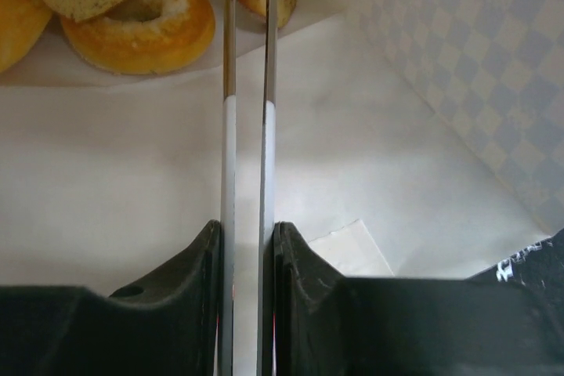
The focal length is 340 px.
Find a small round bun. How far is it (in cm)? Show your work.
Position in the image: (150, 37)
Edges: (67, 37), (213, 37)
Apparent size = 213 - 67 = 146 px
Actual size ≈ 8.8 cm
Distance = focal length * actual size / apparent size = 340 * 8.8 / 146 = 20.5 cm
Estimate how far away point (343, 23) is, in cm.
26.1
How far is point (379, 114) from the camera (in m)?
0.263
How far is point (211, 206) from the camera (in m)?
0.222
